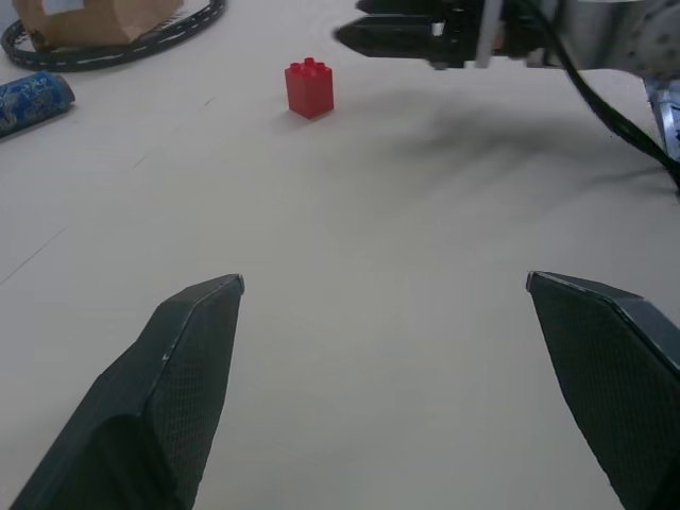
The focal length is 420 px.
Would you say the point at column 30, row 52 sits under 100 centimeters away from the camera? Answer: yes
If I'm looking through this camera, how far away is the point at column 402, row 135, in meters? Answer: 0.331 meters
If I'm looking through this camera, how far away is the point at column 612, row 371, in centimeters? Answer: 7.0 centimeters
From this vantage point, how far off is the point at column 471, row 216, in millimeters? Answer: 263 millimeters
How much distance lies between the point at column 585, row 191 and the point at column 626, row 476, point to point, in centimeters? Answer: 24.9 centimeters
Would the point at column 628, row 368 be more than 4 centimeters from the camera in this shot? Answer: yes
